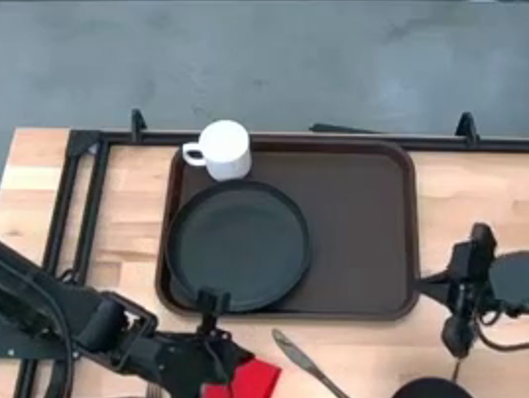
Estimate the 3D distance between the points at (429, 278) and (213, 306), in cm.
29.7
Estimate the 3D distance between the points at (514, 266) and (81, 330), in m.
0.497
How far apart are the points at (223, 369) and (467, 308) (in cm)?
32.1
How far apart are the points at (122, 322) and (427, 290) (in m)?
0.399
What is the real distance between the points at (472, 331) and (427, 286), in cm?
9.2
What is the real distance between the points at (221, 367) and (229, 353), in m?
0.019
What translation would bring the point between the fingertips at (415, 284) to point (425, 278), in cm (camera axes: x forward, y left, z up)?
-1.5, -1.1, 0.9
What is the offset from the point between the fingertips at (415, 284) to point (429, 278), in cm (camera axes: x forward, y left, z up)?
-1.9, -1.6, 0.9
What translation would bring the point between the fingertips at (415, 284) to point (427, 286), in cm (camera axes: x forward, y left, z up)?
-2.6, -1.2, -0.1
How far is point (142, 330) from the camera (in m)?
0.745
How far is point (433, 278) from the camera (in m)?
0.859
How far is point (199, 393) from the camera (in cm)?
85.2
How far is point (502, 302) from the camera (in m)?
0.782
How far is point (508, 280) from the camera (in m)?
0.701
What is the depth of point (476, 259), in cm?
76.7
